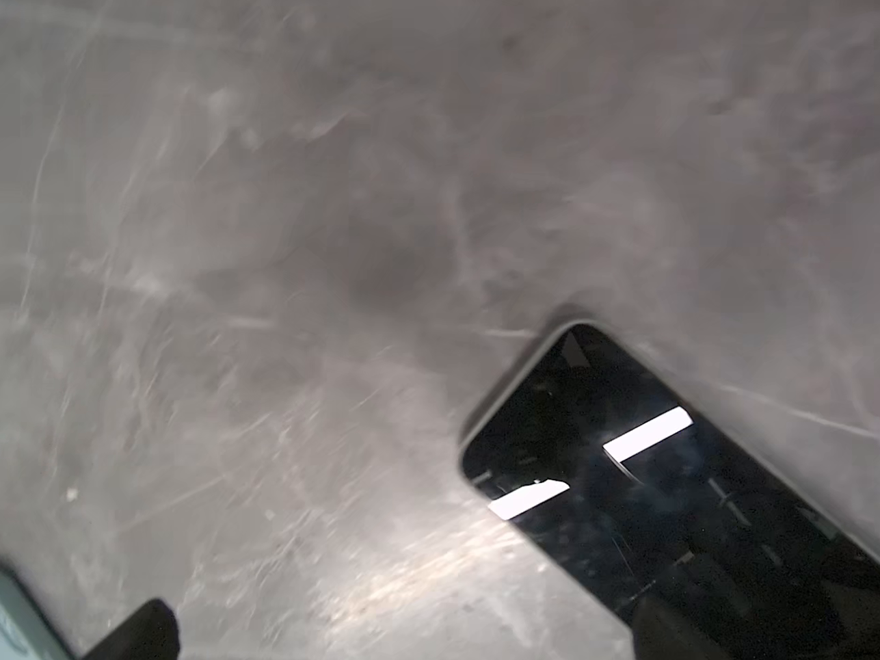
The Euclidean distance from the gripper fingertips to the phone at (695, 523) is 11.9 centimeters.
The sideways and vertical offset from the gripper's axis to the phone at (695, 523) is 10.2 centimeters right and 2.9 centimeters down.
